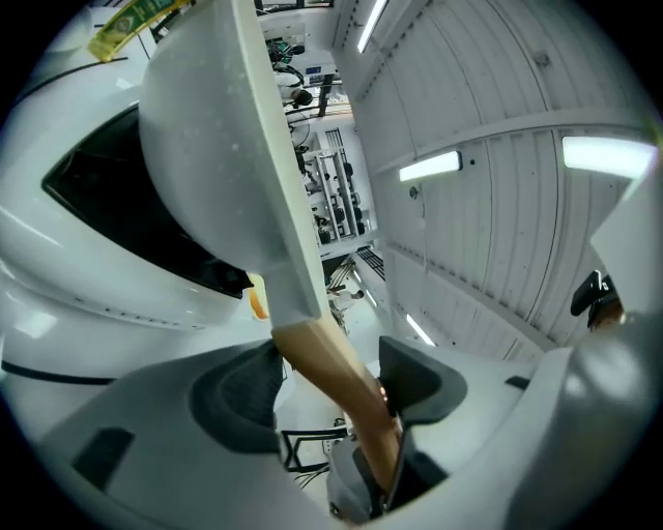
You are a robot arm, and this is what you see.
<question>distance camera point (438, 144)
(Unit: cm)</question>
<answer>Looks like 136.9 cm.</answer>
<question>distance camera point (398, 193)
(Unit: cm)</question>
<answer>Looks like 291.5 cm.</answer>
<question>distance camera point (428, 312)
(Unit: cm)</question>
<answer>Looks like 291.5 cm.</answer>
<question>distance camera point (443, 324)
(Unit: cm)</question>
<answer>Looks like 245.3 cm.</answer>
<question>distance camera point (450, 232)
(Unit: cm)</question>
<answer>Looks like 195.5 cm.</answer>
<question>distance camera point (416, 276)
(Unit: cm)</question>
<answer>Looks like 309.8 cm.</answer>
